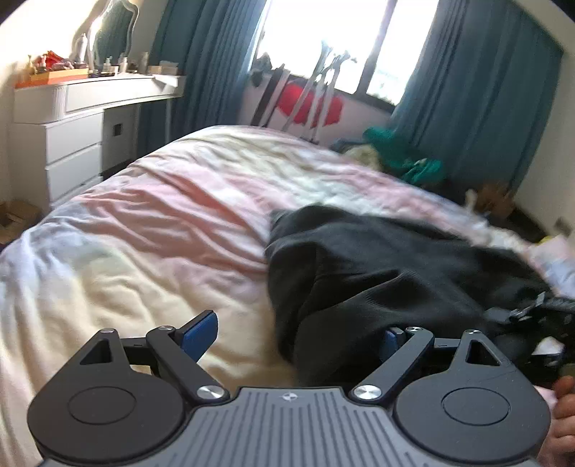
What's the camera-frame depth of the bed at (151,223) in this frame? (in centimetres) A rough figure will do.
The bed at (151,223) sits about 31 cm away.

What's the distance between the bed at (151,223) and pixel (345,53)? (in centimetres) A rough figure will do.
approx 123 cm

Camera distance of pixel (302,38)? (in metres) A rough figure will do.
Its depth is about 1.64 m.

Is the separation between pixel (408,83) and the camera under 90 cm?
no

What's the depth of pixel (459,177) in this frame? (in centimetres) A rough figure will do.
Pixel (459,177) sits about 179 cm away.

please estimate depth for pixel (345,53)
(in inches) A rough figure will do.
It's 40 in away.

